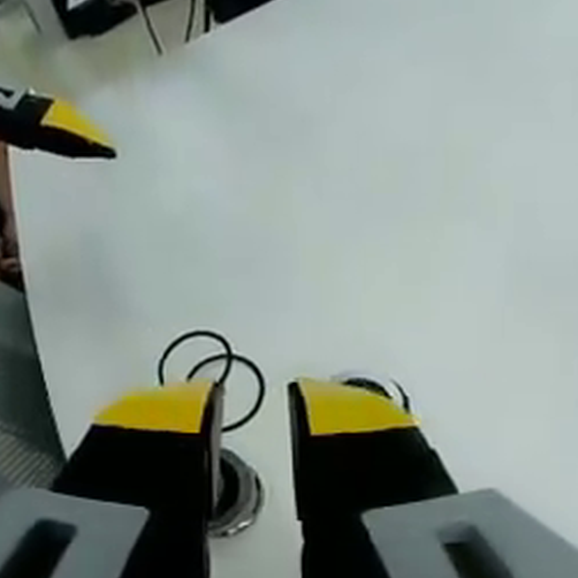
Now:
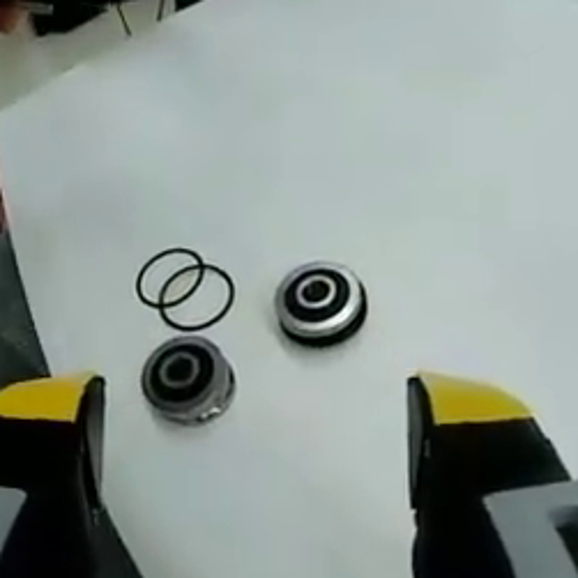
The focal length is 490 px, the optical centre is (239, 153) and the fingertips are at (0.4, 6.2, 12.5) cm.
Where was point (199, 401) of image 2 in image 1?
[224, 521]
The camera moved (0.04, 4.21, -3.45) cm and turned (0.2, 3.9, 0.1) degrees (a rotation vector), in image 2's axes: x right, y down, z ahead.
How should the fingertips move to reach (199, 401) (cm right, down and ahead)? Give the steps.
Match in image 1: (224, 521)
Lens distortion: too large to triangulate
Estimated depth ≈ 18.9 cm
Right of the camera ≈ -1.7 cm
Down from the camera ≈ 10.5 cm
Offset = (right, down, depth) - fingertips = (-1.7, 10.5, 18.9) - (0.4, 6.2, 12.5) = (-2.1, 4.3, 6.4) cm
Between the fingers? no
